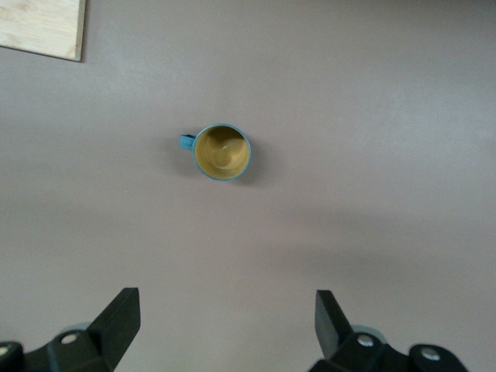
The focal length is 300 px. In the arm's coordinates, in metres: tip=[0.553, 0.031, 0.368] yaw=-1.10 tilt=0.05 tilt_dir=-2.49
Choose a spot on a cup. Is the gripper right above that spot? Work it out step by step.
Cup: at (222, 152)
Going straight down, the gripper lands at: (239, 186)
Offset right in the picture: about -0.030 m
Offset up in the picture: about 0.060 m
Picture right, in the arm's axes = (cos(yaw), sin(yaw)) = (cos(-1.10), sin(-1.10)) = (0.454, -0.891)
Picture up, in the arm's axes = (-sin(yaw), cos(yaw)) = (0.891, 0.454)
Move = offset right * picture right + offset up * picture up = -0.030 * (0.454, -0.891) + 0.060 * (0.891, 0.454) = (0.040, 0.054) m
New position = tip + move = (0.553, 0.031) + (0.040, 0.054) = (0.593, 0.085) m
Distance to move = sqrt(0.040^2 + 0.054^2) = 0.067 m
Lined up (within 0.02 m)? 0.067 >= 0.02, so no
